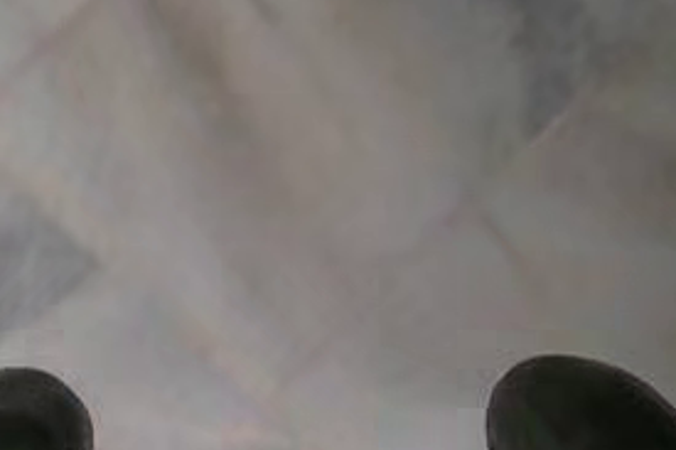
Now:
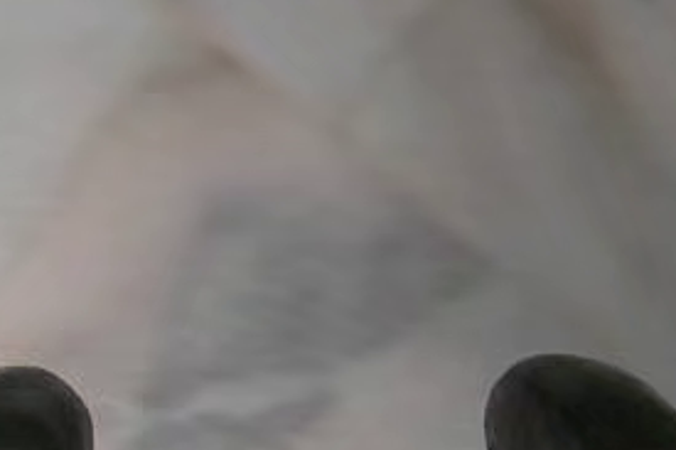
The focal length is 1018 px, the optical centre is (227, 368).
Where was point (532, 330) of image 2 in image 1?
[136, 334]
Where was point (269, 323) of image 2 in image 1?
out of view
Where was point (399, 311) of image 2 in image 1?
[12, 307]
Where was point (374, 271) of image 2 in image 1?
out of view
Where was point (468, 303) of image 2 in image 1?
[77, 304]
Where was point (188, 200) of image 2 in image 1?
out of view
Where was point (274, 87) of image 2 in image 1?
out of view
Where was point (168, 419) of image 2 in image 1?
out of view
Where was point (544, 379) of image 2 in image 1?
on the gripper
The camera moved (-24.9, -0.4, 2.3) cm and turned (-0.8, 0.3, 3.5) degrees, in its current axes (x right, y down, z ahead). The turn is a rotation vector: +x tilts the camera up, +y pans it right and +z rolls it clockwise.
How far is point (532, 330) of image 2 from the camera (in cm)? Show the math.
Match in image 1: (136, 334)
Lens distortion: small
Corrected for the turn = (136, 334) rotated by (0.8, -0.3, -3.5) degrees = (128, 326)
Shift in x = 128 - 532 = -404 px
Pixels from centre = 128 - 227 = -99 px
Depth = (focal length * move right - pixels from centre * move ahead) / shift = (1018 * (-24.9) - (-99) * 2.3) / (-404) = (-25348.2 - (-227.7)) / (-404) = -25120.5 / (-404) = 62.2 cm
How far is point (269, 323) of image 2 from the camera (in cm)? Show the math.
Match in image 1: out of view, so can't triangulate
Depth by eye ≈ 62.8 cm
